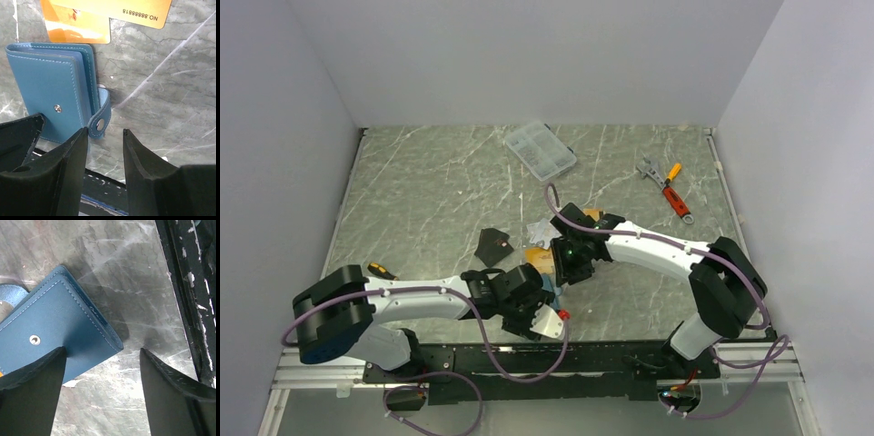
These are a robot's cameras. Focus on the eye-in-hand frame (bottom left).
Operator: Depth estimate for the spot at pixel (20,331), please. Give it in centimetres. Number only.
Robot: 15.1
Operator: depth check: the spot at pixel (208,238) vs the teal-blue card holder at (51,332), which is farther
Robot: teal-blue card holder at (51,332)
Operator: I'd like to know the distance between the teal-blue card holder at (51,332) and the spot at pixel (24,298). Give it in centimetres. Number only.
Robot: 3.9
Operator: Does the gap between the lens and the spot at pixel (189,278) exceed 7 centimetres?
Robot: yep
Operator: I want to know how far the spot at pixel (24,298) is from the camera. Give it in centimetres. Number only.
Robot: 15.9
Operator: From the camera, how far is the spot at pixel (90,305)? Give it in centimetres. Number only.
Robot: 14.7
